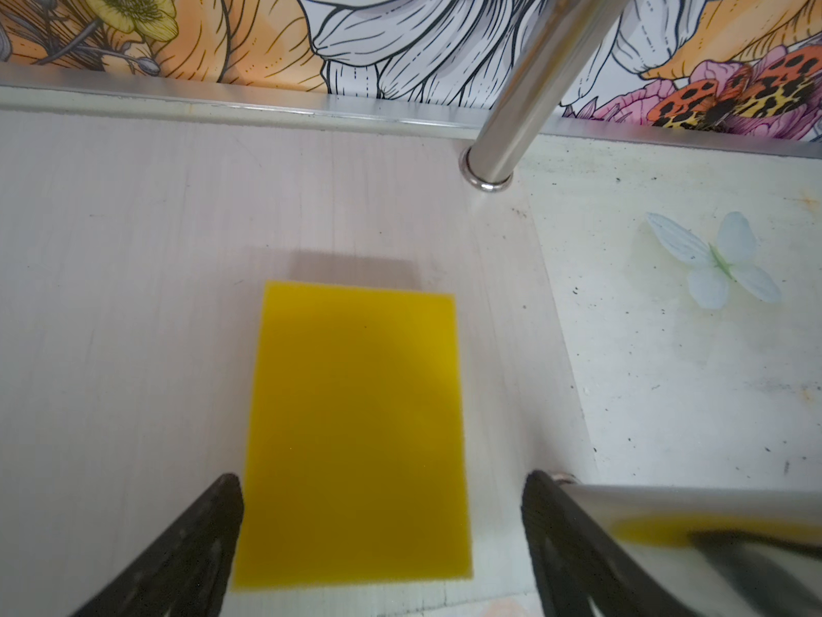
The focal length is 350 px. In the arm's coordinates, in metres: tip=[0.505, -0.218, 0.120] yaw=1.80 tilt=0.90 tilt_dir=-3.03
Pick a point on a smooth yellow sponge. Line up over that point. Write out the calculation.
Smooth yellow sponge: pixel (354, 478)
Spot straight below the gripper: (375, 494)
Offset right in the picture ~ -0.006 m
Offset up in the picture ~ 0.005 m
Picture right, in the arm's axes = (cos(yaw), sin(yaw)) = (cos(1.80), sin(1.80)) = (-0.227, 0.974)
Picture up, in the arm's axes = (-sin(yaw), cos(yaw)) = (-0.974, -0.227)
Move = offset right * picture right + offset up * picture up = -0.006 * (-0.227, 0.974) + 0.005 * (-0.974, -0.227) = (-0.004, -0.007) m
Target = tip + move = (0.505, -0.218) + (-0.004, -0.007) = (0.501, -0.225) m
Distance to move = sqrt((-0.004)**2 + (-0.007)**2) = 0.008 m
Lined up before moving (within 0.02 m)? 0.008 < 0.02, so yes
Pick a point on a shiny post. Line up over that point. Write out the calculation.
Shiny post: pixel (577, 22)
Spot straight below the gripper: (375, 494)
Offset right in the picture ~ 0.063 m
Offset up in the picture ~ 0.138 m
Picture right, in the arm's axes = (cos(yaw), sin(yaw)) = (cos(1.80), sin(1.80)) = (-0.227, 0.974)
Picture up, in the arm's axes = (-sin(yaw), cos(yaw)) = (-0.974, -0.227)
Move = offset right * picture right + offset up * picture up = 0.063 * (-0.227, 0.974) + 0.138 * (-0.974, -0.227) = (-0.149, 0.030) m
Target = tip + move = (0.505, -0.218) + (-0.149, 0.030) = (0.356, -0.188) m
Distance to move = sqrt((-0.149)**2 + 0.030**2) = 0.152 m
Lined up before moving (within 0.02 m)? 0.152 >= 0.02, so no
